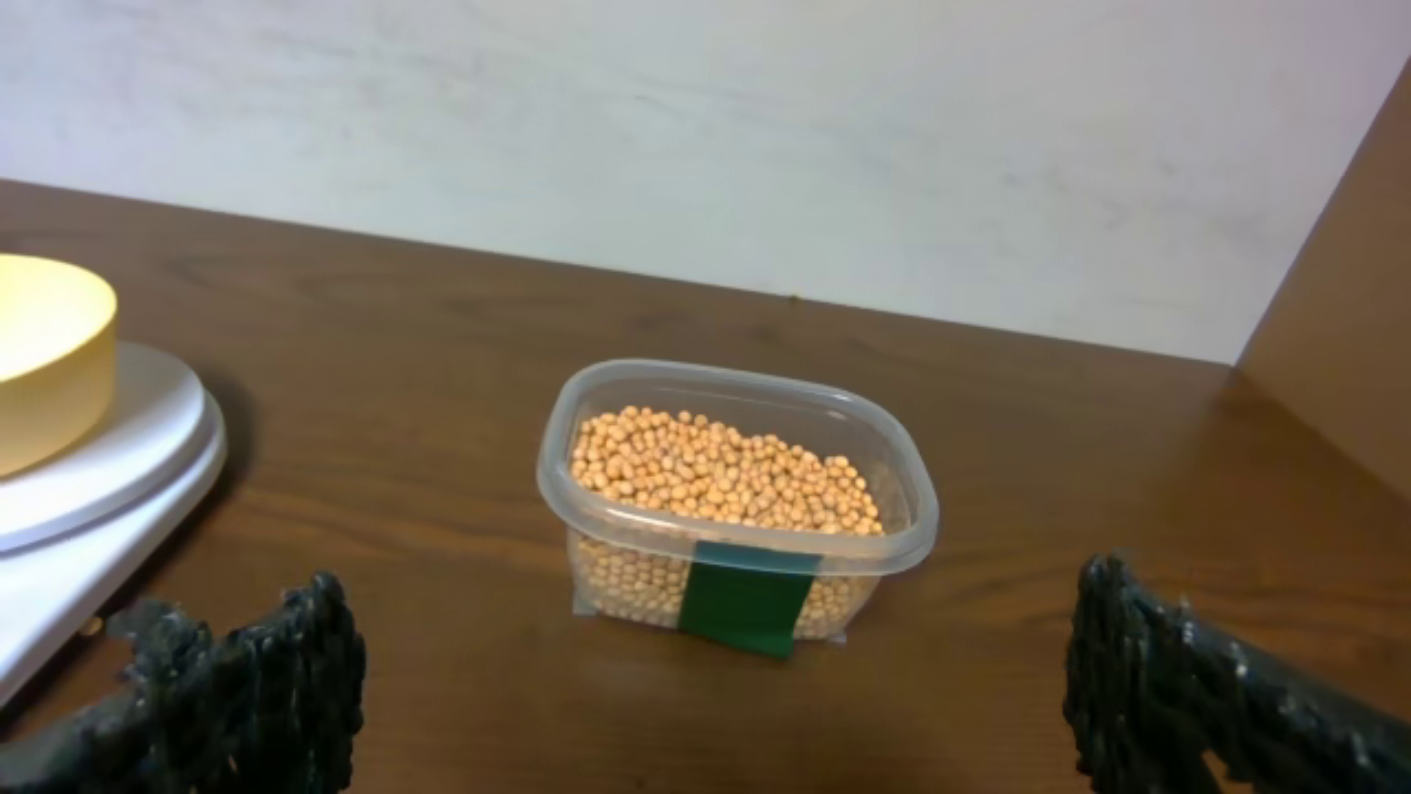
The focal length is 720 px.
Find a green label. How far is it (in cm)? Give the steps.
Location: (741, 605)
Opposite edges: (688, 579), (801, 607)
Size in pixels = √((801 - 688)² + (607 - 579)²) = 116 px
True size ≈ 4.6 cm
Distance = focal length × true size / size in pixels = 720 × 4.6 / 116 = 28.6 cm
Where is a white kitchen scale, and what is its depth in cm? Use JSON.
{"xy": [95, 506], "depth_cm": 26.3}
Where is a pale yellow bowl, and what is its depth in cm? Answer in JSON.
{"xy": [56, 298], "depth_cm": 29.6}
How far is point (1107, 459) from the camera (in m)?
0.466
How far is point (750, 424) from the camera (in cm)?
34.5
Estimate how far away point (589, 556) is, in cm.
27.2
